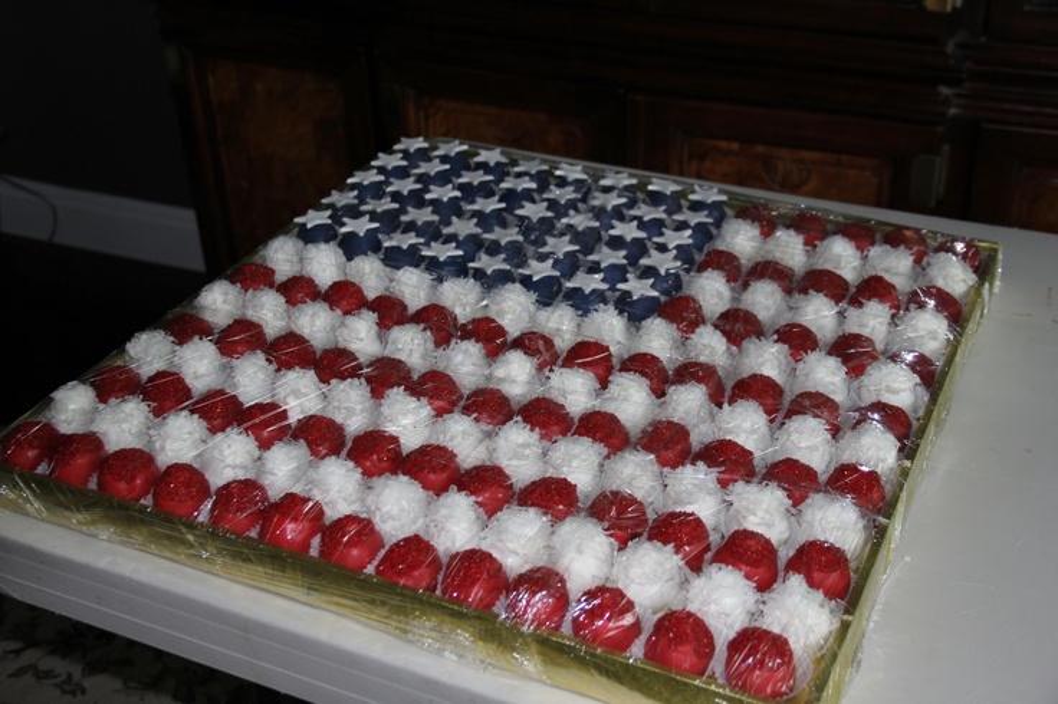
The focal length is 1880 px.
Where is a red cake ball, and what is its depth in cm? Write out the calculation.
Position in the image: (680, 642)
Opposite edges: (650, 631), (712, 655)
Size in the image = √((712 - 650)² + (655 - 631)²) = 66 px
Actual size ≈ 3.7 cm
Distance from the camera = focal length · actual size / size in the image = 1880 · 3.7 / 66 = 105.4 cm
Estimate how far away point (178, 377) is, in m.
1.279
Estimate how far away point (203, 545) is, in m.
1.146
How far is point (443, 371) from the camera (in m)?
1.287
